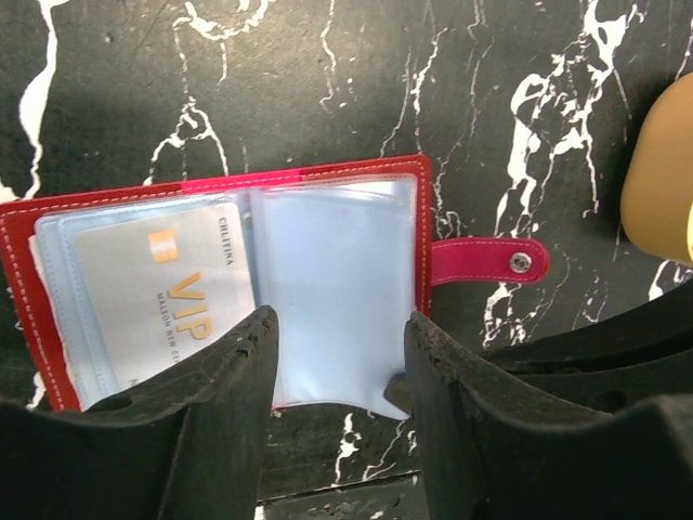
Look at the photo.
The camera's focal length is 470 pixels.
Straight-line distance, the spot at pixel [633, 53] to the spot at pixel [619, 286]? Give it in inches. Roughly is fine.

~5 inches

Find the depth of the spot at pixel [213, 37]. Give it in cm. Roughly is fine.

16 centimetres, roughly.

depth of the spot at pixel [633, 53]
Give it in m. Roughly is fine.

It's about 0.23 metres away.

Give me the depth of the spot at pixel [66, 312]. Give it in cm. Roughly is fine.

It's about 15 centimetres away.

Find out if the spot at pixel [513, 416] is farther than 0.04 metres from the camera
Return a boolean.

true

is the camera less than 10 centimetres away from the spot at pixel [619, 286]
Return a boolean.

false

